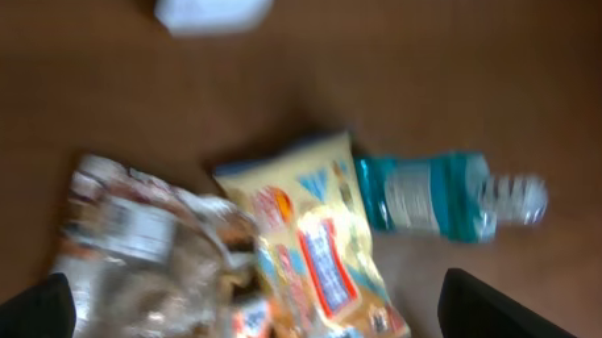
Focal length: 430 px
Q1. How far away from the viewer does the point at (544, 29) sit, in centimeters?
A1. 65.5 centimeters

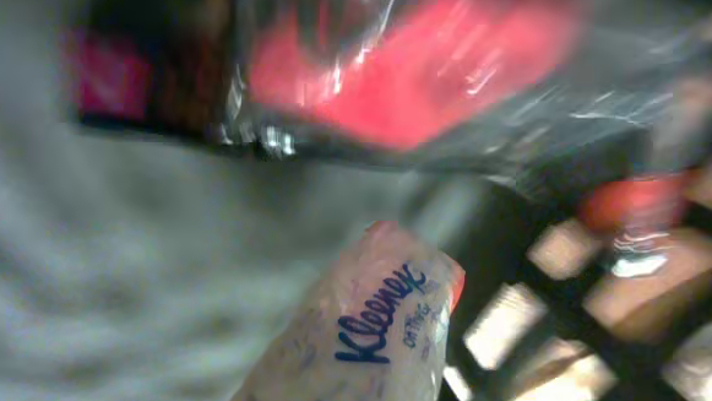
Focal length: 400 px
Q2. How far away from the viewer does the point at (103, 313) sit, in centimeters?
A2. 11.8 centimeters

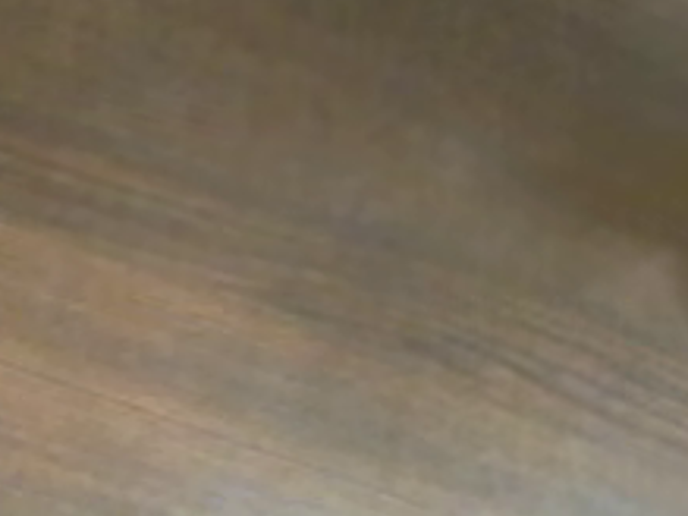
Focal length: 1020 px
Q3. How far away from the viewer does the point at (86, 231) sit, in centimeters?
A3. 41.7 centimeters

